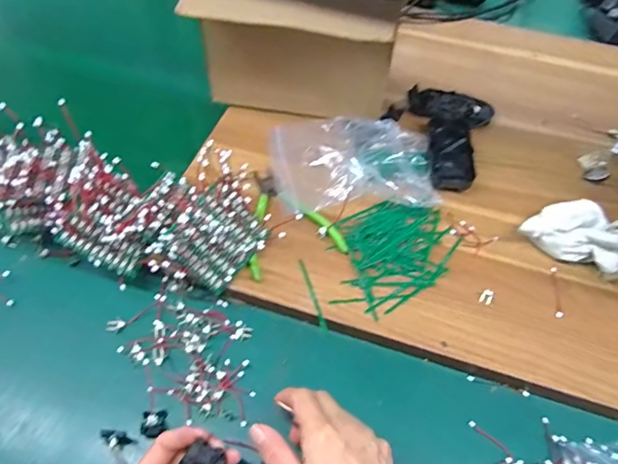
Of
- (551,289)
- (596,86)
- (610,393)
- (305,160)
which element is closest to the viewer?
(610,393)

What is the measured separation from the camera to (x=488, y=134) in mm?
629

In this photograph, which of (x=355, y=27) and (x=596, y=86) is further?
(x=596, y=86)

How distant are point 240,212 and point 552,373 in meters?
0.34

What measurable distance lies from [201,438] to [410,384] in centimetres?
20.3

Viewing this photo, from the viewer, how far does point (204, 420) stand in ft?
1.43

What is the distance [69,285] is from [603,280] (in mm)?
573

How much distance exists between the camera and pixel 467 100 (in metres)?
0.66

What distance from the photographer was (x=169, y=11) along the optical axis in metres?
1.06

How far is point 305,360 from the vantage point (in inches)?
18.30

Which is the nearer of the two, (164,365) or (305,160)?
(164,365)

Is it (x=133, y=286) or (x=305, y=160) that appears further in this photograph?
(x=305, y=160)

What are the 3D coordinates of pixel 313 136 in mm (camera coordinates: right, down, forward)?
(6, -120, 596)

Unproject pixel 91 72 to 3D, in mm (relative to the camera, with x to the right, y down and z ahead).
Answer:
(-559, -411, 1223)

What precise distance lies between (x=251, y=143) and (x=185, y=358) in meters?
0.29

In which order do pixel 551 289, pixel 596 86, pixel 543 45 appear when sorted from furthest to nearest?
pixel 543 45 > pixel 596 86 > pixel 551 289

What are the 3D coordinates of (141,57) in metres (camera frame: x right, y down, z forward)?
(-0.418, -0.436, 1.181)

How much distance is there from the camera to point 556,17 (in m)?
0.87

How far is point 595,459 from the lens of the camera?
41.9cm

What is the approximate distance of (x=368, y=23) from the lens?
479mm

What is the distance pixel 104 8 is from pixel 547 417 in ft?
3.86

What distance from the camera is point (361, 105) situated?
603 millimetres

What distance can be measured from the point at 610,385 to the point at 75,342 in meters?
0.52
